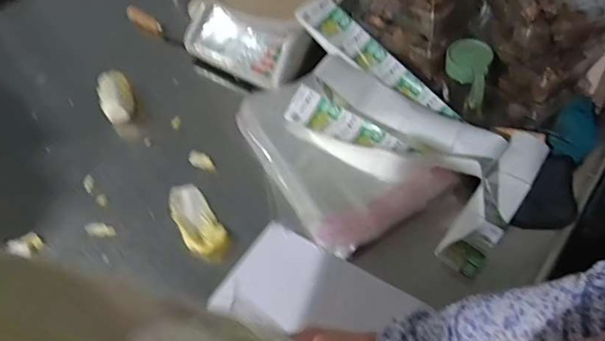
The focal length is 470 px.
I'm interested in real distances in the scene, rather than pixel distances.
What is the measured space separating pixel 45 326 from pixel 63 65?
2190mm

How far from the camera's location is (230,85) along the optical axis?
0.941 m

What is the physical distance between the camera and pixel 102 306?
0.949 feet

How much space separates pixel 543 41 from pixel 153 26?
2.436 feet

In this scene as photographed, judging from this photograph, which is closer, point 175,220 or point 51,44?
point 175,220

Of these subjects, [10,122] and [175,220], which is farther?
[10,122]

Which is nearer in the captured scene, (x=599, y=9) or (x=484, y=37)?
(x=599, y=9)

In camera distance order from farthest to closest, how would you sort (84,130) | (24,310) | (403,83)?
(84,130), (403,83), (24,310)

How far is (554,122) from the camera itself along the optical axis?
2.317 feet

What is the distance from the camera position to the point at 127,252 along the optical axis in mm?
719

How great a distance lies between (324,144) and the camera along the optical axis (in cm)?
75.6

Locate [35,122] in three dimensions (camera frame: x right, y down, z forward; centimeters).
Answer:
(-46.9, -8.4, 90.2)

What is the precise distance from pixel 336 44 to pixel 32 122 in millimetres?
561

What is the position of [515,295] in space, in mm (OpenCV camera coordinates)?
(193, 113, 410)

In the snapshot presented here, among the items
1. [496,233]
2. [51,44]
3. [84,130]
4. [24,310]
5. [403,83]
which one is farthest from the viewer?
[51,44]

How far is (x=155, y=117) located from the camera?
2.846 ft

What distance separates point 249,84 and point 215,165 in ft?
0.557

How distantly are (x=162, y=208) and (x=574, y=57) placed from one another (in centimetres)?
67.0

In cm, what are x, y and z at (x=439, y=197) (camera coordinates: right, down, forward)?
(19.4, 3.9, 65.6)

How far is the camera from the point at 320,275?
65.3 cm

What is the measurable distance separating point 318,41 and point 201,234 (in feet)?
1.168

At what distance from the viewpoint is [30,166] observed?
0.841 metres

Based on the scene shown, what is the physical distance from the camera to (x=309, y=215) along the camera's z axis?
2.211 ft
